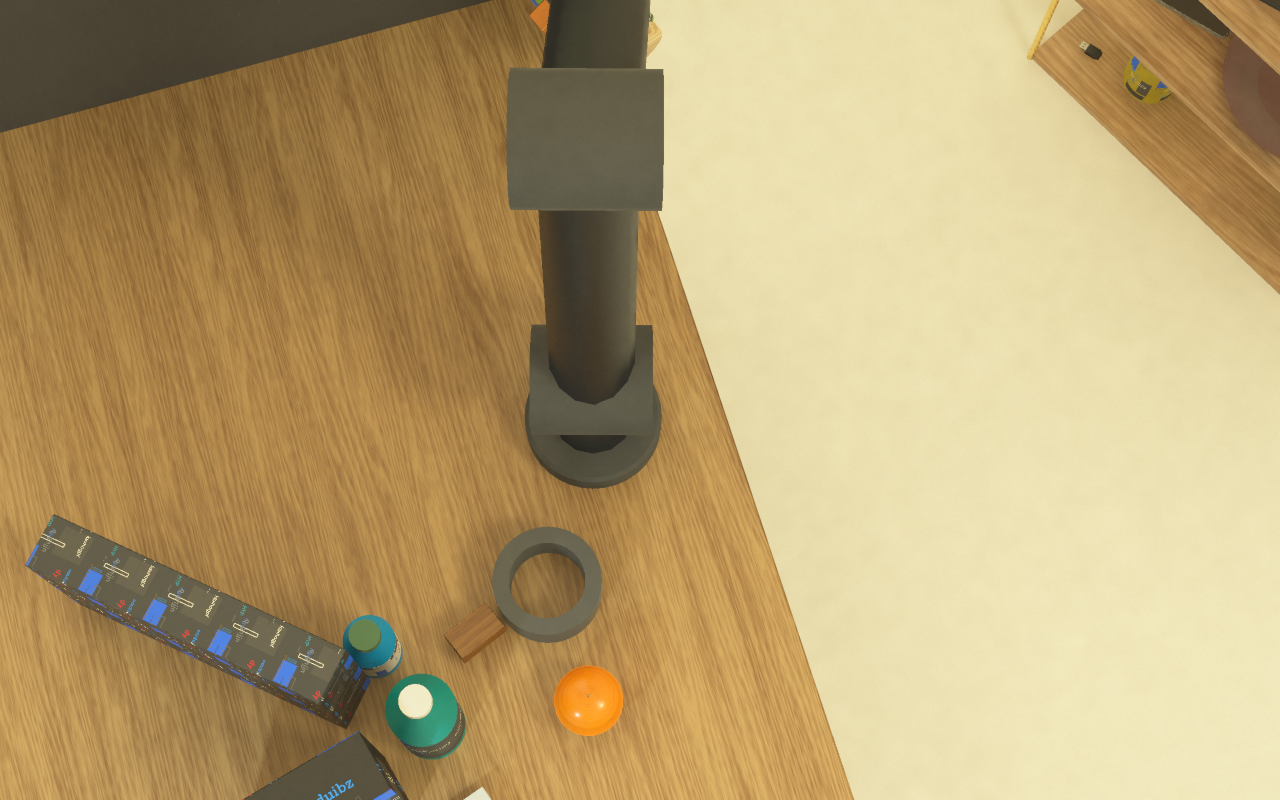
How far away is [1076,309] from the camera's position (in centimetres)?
296.6

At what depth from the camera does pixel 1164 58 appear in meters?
2.825

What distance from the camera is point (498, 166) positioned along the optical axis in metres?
2.123

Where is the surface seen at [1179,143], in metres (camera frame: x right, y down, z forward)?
(0.834, -0.396, 3.031)

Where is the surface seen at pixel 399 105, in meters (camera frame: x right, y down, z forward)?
(-0.263, -0.322, 2.142)

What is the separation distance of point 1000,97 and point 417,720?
1.671 meters

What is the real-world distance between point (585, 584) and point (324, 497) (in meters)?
0.291

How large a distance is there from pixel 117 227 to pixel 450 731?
2.219 feet

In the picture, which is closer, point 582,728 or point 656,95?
point 656,95

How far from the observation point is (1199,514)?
113.27 inches

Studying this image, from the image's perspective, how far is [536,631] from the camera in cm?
192.9

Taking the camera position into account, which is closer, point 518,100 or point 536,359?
point 518,100

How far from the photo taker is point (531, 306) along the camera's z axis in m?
2.077

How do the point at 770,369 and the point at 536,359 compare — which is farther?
the point at 770,369

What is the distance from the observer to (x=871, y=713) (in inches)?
109.75

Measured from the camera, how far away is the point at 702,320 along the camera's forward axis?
2.954 meters

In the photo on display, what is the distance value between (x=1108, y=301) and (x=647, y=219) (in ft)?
3.653
